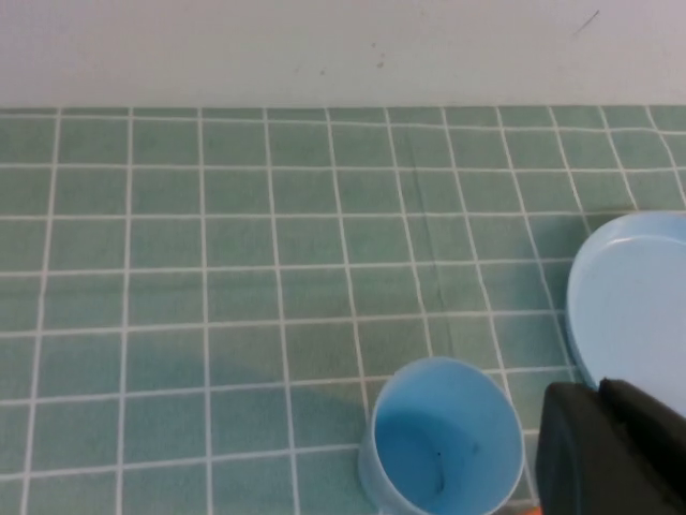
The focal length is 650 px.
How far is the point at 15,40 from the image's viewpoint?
421 mm

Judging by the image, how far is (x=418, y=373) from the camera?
1.129 feet

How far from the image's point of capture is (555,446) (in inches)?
4.19

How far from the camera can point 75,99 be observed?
472 millimetres

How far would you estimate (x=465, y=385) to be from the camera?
1.145 ft

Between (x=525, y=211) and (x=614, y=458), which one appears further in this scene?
(x=525, y=211)

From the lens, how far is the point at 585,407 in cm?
10.2

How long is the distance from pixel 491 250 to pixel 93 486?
0.306 meters

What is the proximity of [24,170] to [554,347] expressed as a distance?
0.385 meters

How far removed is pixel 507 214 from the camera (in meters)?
0.503

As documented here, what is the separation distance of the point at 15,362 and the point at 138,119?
0.196 m

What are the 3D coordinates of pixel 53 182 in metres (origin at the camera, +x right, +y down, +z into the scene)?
(-0.199, -0.055, 0.448)

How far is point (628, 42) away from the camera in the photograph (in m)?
0.513

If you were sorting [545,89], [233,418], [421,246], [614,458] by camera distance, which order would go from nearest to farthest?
[614,458] < [233,418] < [421,246] < [545,89]

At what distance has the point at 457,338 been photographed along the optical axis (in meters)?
0.444

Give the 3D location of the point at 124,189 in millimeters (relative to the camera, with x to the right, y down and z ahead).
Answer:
(-153, -52, 456)

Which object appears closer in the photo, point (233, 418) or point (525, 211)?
point (233, 418)

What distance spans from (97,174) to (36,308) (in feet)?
0.347

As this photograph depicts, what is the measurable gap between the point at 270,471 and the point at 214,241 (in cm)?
15.8

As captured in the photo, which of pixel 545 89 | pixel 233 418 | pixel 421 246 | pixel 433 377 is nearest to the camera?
pixel 433 377

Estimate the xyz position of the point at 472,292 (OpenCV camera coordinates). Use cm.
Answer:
(9.0, 2.0, 46.4)

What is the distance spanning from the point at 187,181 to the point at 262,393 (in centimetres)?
16.5

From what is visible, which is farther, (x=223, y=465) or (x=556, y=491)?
(x=223, y=465)
